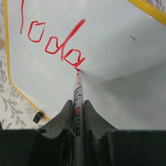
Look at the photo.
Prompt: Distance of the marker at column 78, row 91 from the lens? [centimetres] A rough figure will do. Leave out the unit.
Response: 15

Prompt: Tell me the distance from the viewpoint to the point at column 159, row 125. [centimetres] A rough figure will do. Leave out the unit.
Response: 17

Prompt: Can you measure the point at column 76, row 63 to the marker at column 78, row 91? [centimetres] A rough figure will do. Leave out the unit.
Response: 5

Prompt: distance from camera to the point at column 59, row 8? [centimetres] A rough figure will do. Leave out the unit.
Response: 16

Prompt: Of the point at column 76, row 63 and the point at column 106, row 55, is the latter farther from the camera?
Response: Nope

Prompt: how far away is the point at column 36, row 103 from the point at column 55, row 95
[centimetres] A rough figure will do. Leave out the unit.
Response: 8

